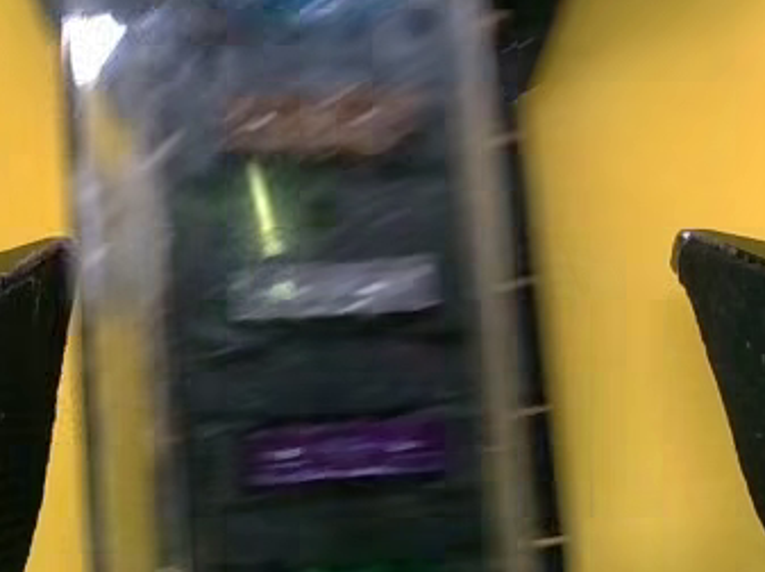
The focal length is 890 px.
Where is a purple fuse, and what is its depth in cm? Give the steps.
Location: (398, 446)
Opposite edges: (247, 458), (444, 444)
Size in the image = √((444 - 247)² + (458 - 444)²) = 197 px
Actual size ≈ 2.0 cm
Depth = focal length · actual size / size in the image = 890 · 2.0 / 197 = 9.0 cm
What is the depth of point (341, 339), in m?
0.09
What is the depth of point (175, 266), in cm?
9.3
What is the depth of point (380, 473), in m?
0.09
